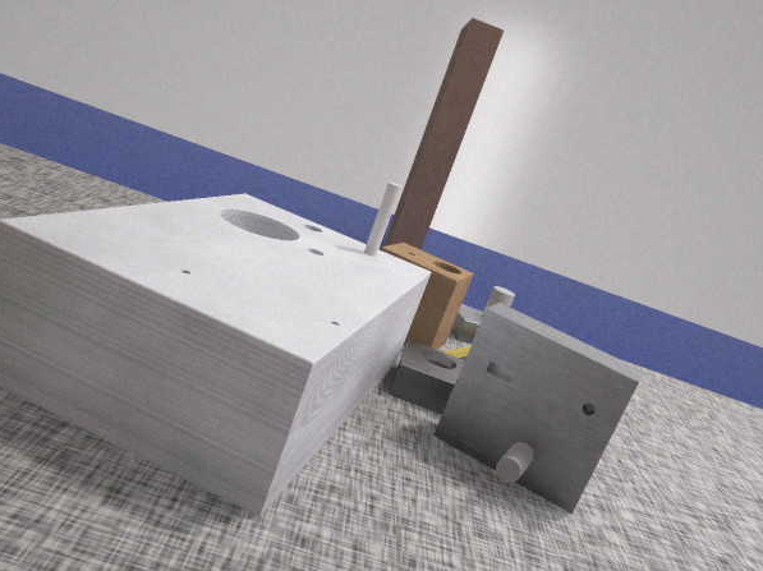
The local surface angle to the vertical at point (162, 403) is 0°.
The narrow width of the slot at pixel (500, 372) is 0.6 centimeters.
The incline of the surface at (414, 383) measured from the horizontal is 90°.
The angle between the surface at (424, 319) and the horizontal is 90°.
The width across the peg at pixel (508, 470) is 1.3 centimeters.
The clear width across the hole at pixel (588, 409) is 0.6 centimeters.
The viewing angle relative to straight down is 75°.
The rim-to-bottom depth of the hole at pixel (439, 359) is 0.6 centimeters.
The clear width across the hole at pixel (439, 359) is 2.4 centimeters.
